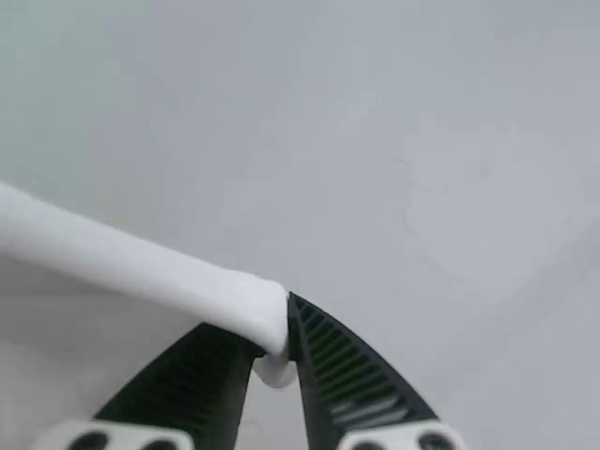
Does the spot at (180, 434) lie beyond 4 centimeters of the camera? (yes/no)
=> yes
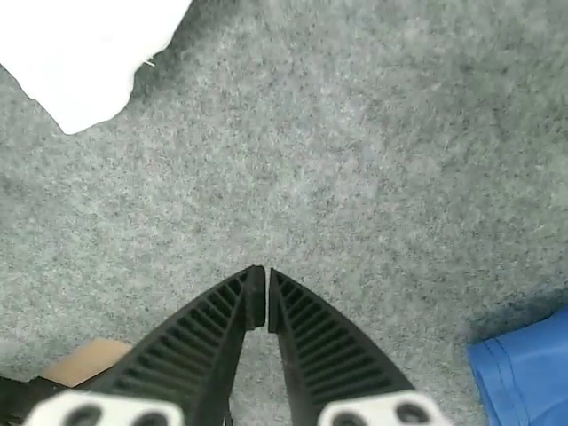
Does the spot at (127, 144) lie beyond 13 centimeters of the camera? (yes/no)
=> yes
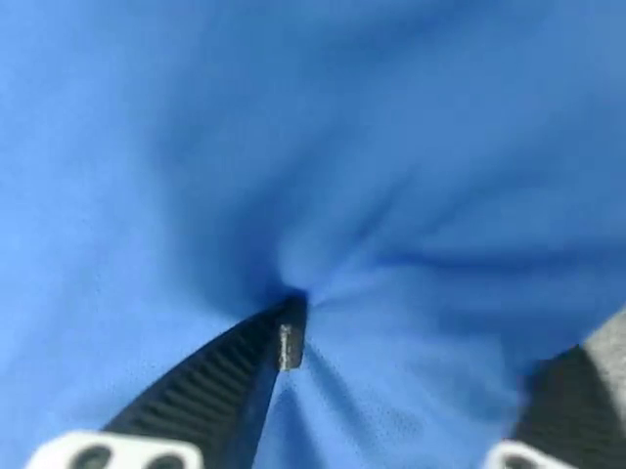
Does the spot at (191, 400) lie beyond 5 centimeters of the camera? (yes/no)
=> yes
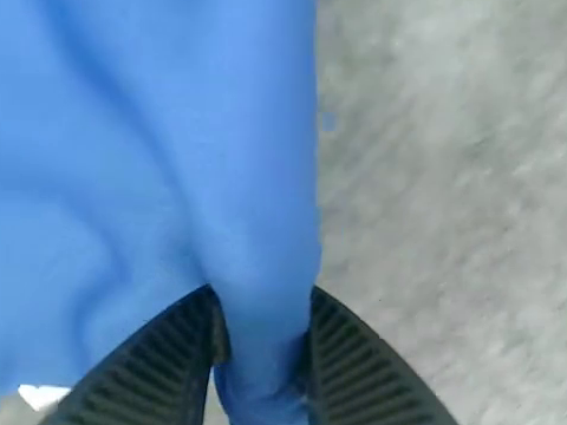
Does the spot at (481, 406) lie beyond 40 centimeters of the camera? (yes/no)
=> no
